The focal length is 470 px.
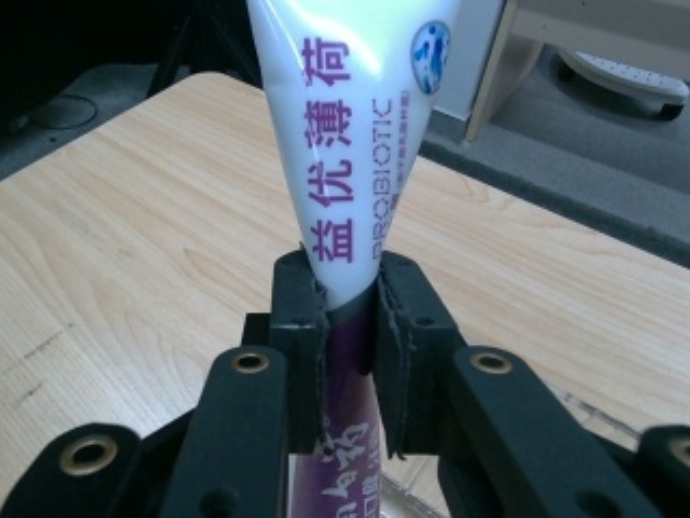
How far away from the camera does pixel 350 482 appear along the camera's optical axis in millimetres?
104

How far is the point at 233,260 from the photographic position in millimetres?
296

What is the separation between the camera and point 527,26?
1.160 m

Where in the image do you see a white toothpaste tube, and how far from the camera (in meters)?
(352, 139), 0.081 meters

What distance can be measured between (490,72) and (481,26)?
11.6cm

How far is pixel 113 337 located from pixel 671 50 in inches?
48.79

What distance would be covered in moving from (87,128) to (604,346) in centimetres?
151.2

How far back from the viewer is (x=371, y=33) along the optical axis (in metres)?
0.075

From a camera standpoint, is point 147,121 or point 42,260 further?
point 147,121

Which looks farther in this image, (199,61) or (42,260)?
(199,61)

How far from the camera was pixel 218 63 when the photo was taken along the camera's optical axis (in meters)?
1.332

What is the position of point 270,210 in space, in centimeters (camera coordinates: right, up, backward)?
(-5.3, 3.4, -32.7)

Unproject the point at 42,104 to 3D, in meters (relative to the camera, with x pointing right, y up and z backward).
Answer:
(-0.885, 0.452, -1.285)

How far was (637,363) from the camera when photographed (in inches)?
10.68

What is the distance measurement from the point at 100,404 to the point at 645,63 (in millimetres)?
1265

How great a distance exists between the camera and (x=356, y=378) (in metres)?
0.096

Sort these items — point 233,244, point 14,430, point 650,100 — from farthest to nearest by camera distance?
point 650,100
point 233,244
point 14,430

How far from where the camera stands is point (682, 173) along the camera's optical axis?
54.31 inches
